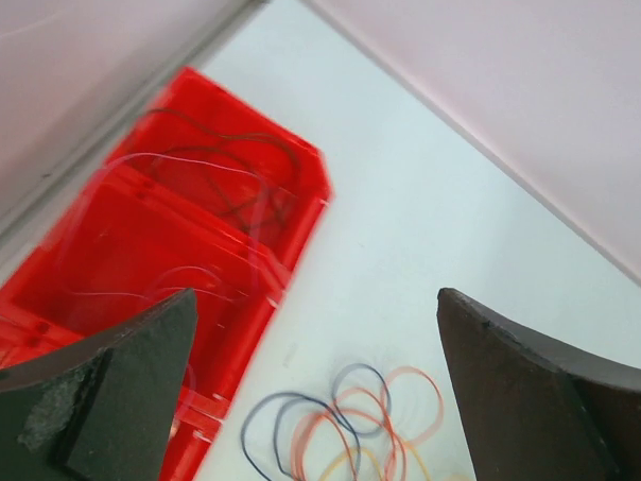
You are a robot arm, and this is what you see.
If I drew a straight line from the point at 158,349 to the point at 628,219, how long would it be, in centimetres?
about 70.0 cm

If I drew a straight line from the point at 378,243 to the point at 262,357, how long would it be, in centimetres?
about 18.5 cm

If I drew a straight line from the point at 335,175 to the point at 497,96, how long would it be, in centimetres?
about 25.6 cm

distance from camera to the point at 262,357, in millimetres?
about 389 mm

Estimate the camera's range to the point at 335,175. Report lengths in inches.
about 19.1 in

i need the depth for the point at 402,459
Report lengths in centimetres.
about 41.4 cm

